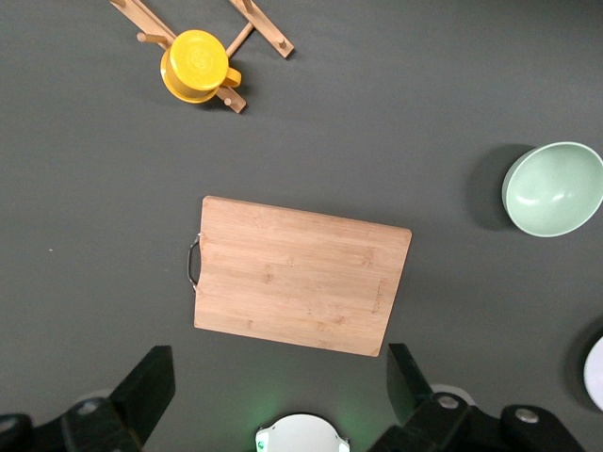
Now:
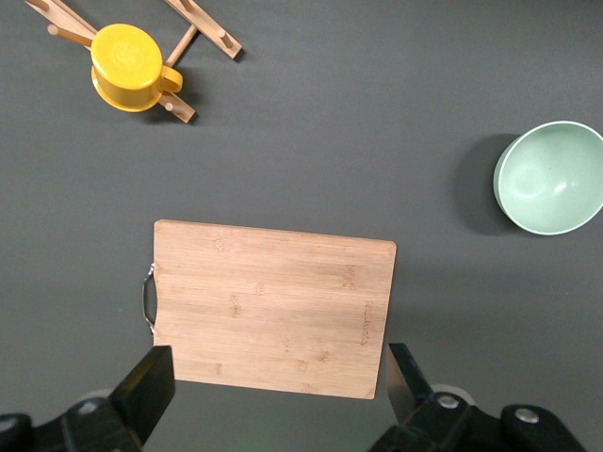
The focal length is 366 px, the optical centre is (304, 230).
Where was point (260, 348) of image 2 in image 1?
[286, 310]
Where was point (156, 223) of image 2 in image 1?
[205, 199]
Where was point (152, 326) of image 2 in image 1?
[194, 285]
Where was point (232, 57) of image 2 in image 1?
[284, 56]
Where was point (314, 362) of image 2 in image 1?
[331, 324]
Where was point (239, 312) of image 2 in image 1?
[272, 279]
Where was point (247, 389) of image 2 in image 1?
[272, 341]
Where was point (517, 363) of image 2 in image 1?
[500, 336]
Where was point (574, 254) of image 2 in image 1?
[561, 251]
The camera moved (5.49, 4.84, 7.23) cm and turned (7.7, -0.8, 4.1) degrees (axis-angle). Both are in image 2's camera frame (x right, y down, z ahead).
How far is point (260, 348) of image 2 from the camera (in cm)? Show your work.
Same point in image 1: (286, 310)
Lens distortion: small
Without the rotation = (286, 310) rotated by (-7.7, 0.8, -4.1) degrees = (298, 364)
Parallax in x = 298 - 260 = 38 px
Pixels from centre = 298 - 304 = -6 px
Depth = (focal length · move right - pixels from centre · move ahead) / parallax = (366 · 5.49 - (-6) · 7.23) / 38 = (2009.34 - (-43.38)) / 38 = 2052.72 / 38 = 54.0 cm
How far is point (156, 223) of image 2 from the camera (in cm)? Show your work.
Same point in image 1: (205, 199)
Lens distortion: small
Without the rotation = (205, 199) rotated by (-7.7, 0.8, -4.1) degrees = (210, 255)
Parallax in x = 210 - 156 = 54 px
Pixels from centre = 210 - 304 = -94 px
Depth = (focal length · move right - pixels from centre · move ahead) / parallax = (366 · 5.49 - (-94) · 7.23) / 54 = (2009.34 - (-679.62)) / 54 = 2688.96 / 54 = 49.8 cm
